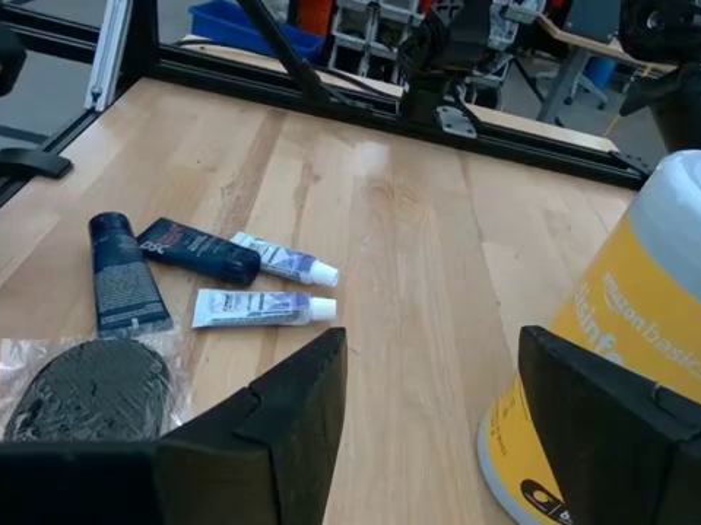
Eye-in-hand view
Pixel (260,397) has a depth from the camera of 0.071 m.
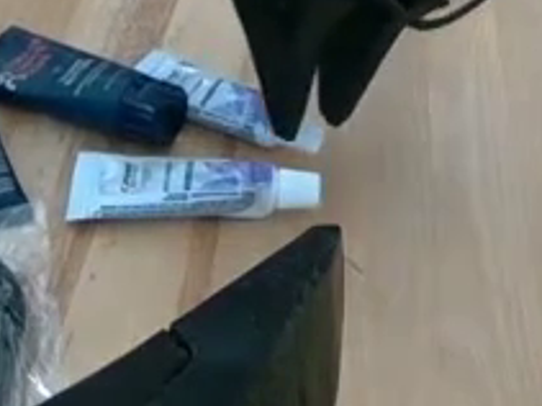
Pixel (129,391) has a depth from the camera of 0.067 m.
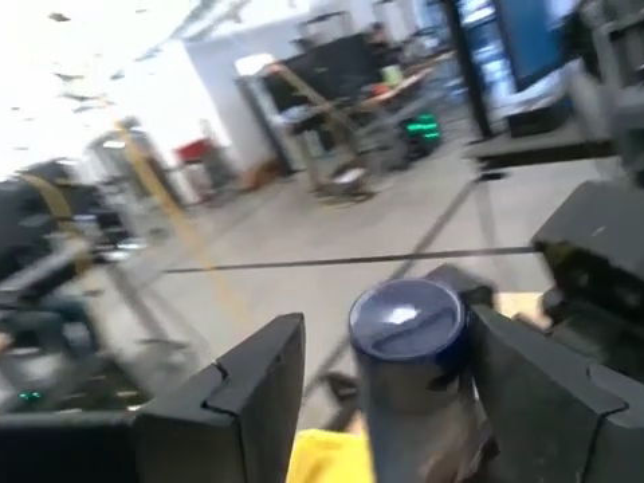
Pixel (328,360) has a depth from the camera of 2.253 m.
